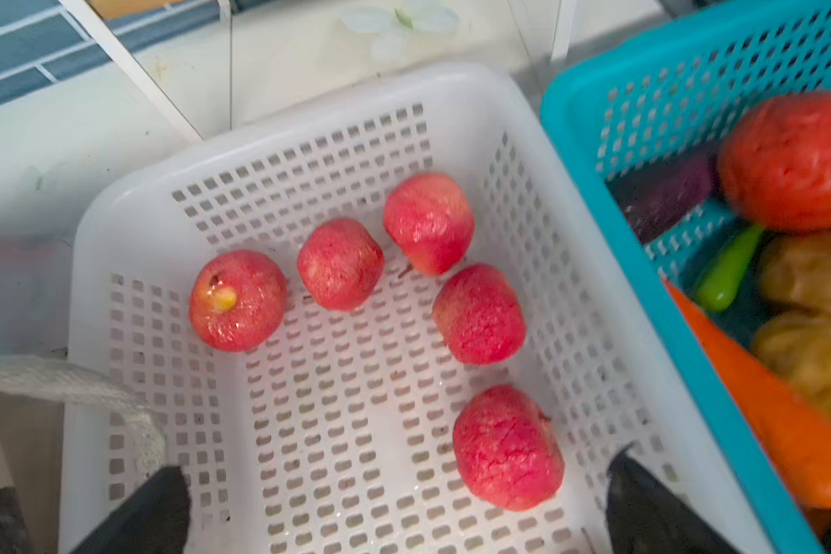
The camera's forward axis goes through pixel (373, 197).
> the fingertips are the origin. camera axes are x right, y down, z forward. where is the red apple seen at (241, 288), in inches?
-3.6, -0.5, 7.5
